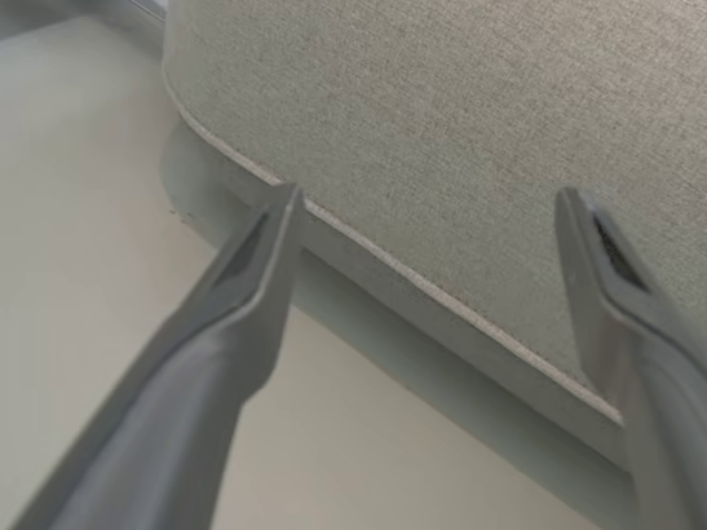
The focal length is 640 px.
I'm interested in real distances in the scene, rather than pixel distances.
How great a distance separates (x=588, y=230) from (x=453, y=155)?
0.226 m

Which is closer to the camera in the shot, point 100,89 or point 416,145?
point 416,145

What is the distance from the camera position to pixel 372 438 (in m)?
0.437

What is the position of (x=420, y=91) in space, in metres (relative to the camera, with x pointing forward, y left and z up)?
(0.301, -0.034, 0.086)

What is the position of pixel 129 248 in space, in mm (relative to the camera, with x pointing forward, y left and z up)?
(482, 163, 14)

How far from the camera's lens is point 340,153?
1.162 ft

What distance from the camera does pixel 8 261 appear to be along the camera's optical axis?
450 millimetres

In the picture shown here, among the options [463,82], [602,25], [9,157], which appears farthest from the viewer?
[9,157]

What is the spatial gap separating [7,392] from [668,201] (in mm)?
381

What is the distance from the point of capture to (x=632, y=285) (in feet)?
0.274

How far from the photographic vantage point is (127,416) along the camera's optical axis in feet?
0.235

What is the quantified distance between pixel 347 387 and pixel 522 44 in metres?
0.274

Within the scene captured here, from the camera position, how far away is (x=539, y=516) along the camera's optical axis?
0.432 metres

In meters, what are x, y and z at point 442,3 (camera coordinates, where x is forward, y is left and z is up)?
(0.277, -0.042, 0.121)

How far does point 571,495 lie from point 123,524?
44.1 centimetres

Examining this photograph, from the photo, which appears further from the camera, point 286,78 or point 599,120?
point 286,78

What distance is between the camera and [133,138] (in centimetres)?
54.9

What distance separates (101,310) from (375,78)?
0.840 ft

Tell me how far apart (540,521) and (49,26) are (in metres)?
0.608

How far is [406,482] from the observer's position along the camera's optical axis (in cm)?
42.5

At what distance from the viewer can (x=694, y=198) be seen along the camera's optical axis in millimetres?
262

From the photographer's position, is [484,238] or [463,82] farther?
[484,238]

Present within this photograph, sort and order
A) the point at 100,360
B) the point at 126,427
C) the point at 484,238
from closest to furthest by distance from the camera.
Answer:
the point at 126,427 → the point at 484,238 → the point at 100,360
